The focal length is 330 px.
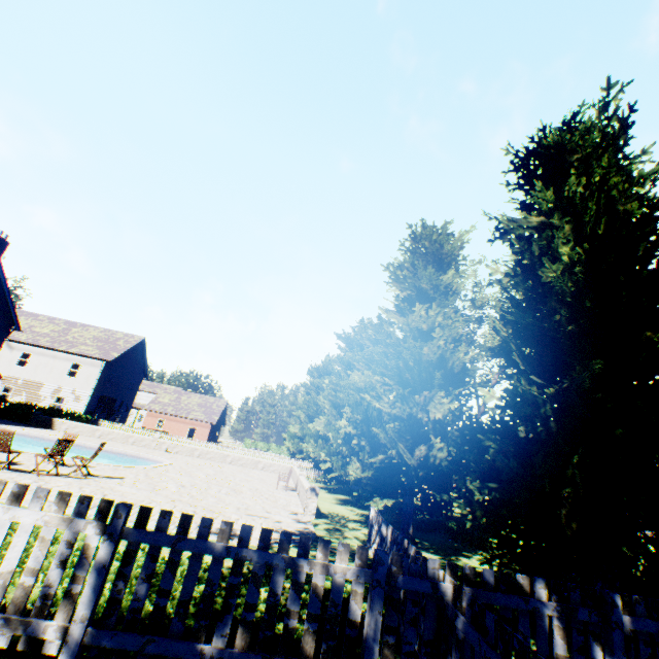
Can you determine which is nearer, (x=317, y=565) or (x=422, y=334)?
(x=317, y=565)

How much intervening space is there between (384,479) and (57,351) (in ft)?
126

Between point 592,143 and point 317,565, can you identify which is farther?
point 592,143

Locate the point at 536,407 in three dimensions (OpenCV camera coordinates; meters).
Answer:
(3.91, 1.46, 6.21)

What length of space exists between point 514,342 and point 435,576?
5.55m

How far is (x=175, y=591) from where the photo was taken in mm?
4828

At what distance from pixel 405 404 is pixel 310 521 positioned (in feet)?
16.7

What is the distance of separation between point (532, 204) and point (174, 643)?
441 inches

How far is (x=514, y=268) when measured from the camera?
7938 millimetres

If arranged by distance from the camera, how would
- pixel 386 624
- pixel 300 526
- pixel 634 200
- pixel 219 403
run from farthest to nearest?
1. pixel 219 403
2. pixel 300 526
3. pixel 634 200
4. pixel 386 624

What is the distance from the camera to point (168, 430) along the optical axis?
51312mm

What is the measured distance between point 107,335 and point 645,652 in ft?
154

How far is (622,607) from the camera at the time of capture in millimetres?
3689

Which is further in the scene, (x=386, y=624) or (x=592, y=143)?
(x=592, y=143)

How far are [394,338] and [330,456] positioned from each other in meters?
7.79

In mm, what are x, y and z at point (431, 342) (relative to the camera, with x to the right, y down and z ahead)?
(3833, 482, 12328)

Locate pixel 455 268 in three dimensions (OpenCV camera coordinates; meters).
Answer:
(5.60, -2.72, 14.64)

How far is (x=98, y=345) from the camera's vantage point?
121 feet

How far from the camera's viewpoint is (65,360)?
113 ft

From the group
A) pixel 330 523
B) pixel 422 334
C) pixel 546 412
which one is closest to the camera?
pixel 546 412

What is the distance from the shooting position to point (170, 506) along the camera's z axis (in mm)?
9445

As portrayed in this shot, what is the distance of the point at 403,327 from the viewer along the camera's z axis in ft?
42.9

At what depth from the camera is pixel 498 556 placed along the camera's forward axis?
228 inches
